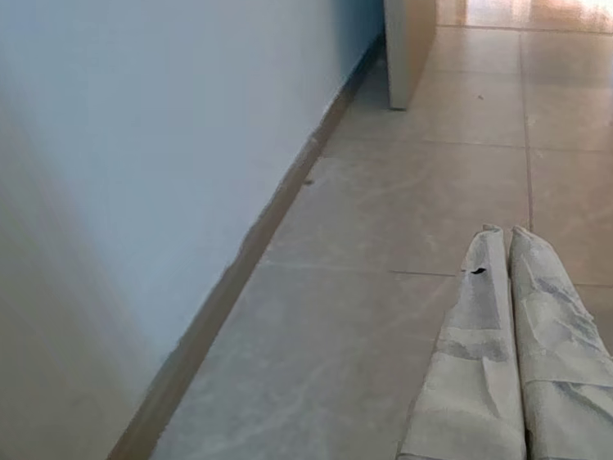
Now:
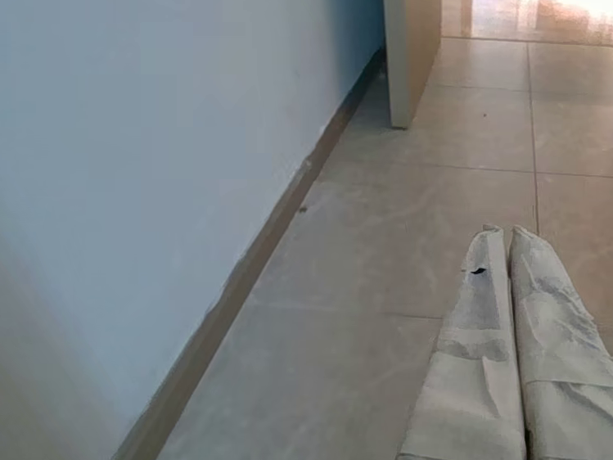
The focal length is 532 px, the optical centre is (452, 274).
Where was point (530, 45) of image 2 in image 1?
[524, 33]
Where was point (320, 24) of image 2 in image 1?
[323, 9]
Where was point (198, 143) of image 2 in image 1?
[218, 111]
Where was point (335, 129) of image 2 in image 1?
[339, 109]
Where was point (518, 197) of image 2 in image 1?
[511, 170]
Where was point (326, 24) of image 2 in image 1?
[329, 9]
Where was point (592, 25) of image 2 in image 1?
[584, 14]
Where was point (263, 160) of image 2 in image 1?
[273, 133]
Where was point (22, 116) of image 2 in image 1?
[78, 73]
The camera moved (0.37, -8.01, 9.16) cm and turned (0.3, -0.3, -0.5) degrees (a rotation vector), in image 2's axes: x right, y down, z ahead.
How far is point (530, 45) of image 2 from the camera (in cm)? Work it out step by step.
Same point in image 1: (524, 33)
Lens distortion: small
Corrected for the turn = (524, 33) rotated by (-0.3, 0.3, 0.5) degrees = (529, 37)
Shift in y = 37 - 45 = -8 px, too small to triangulate
Depth ≈ 247.4 cm
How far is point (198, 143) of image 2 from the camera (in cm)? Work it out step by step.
Same point in image 1: (218, 111)
Lens distortion: small
Corrected for the turn = (218, 111) rotated by (-0.3, 0.3, 0.5) degrees = (223, 112)
Shift in y = 112 - 143 = -31 px
Pixels from centre = 112 - 274 = -162 px
Depth = (focal length · move down - pixels from centre · move ahead) / shift = (532 · (-8.01) - (-162) · 9.16) / (-31) = (-4261.32 - (-1483.92)) / (-31) = -2777.4 / (-31) = 89.6 cm
